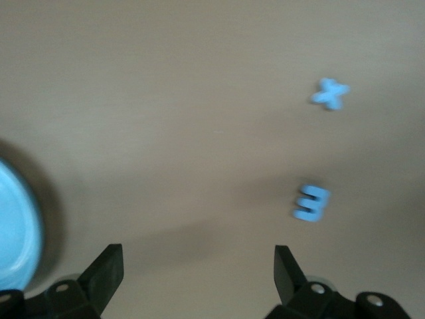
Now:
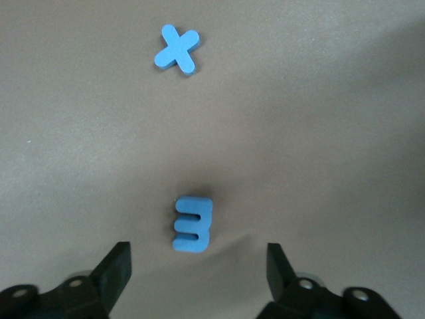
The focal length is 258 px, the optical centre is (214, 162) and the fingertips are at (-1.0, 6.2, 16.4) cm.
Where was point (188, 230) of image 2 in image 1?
[306, 206]
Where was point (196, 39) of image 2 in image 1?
[348, 91]
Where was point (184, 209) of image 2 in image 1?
[309, 191]
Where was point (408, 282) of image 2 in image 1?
out of view
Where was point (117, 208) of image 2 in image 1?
[263, 185]
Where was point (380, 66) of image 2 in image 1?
out of view
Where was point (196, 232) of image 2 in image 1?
[313, 208]
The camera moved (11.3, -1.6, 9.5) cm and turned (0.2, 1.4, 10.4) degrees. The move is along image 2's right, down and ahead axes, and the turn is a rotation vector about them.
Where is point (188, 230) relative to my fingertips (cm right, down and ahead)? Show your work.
Match in image 1: (306, 206)
Lens distortion: small
With the camera's turn undone = (306, 206) rotated by (-0.2, -1.4, -10.4) degrees = (305, 190)
Parallax in x = 305 - 188 = 117 px
Pixels from centre = 305 - 214 = 91 px
Depth = (focal length * move right - pixels from centre * move ahead) / parallax = (258 * 11.3 - 91 * 9.5) / 117 = (2915.4 - 864.5) / 117 = 2050.9 / 117 = 17.5 cm
Right of the camera = (x - centre x) * depth / focal length = (188 - 214) * 17.5 / 258 = -1.8 cm
Down from the camera = (y - centre y) * depth / focal length = (230 - 162) * 17.5 / 258 = 4.6 cm
Offset = (right, down, depth) - fingertips = (-1.8, 4.6, 17.5) - (-1.0, 6.2, 16.4) = (-0.8, -1.6, 1.1) cm
Between the fingers? maybe
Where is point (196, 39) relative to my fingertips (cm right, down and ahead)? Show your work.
Match in image 1: (348, 91)
Lens distortion: small
With the camera's turn undone = (348, 91) rotated by (-0.2, -1.4, -10.4) degrees = (325, 71)
Parallax in x = 325 - 196 = 129 px
Pixels from centre = 325 - 214 = 111 px
Depth = (focal length * move right - pixels from centre * move ahead) / parallax = (258 * 11.3 - 111 * 9.5) / 129 = (2915.4 - 1054.5) / 129 = 1860.9 / 129 = 14.4 cm
Right of the camera = (x - centre x) * depth / focal length = (196 - 214) * 14.4 / 258 = -1.0 cm
Down from the camera = (y - centre y) * depth / focal length = (39 - 162) * 14.4 / 258 = -6.9 cm
Offset = (right, down, depth) - fingertips = (-1.0, -6.9, 14.4) - (-1.0, 6.2, 16.4) = (0.0, -13.1, -2.0) cm
Between the fingers? no
